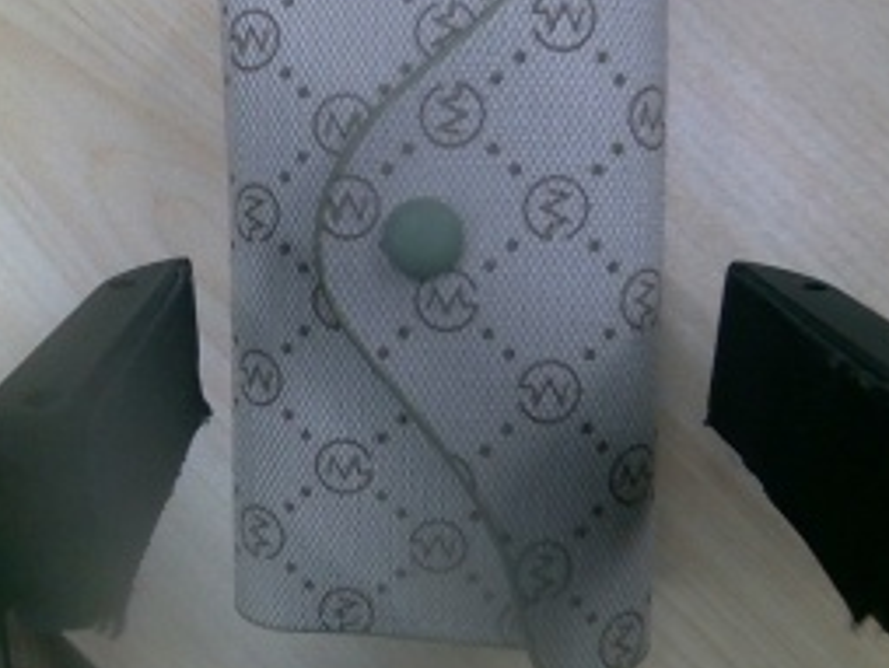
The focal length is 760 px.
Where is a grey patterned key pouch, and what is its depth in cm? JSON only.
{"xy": [446, 71], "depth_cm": 9.7}
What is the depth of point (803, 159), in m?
0.120
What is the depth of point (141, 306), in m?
0.084
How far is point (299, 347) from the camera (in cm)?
10.9
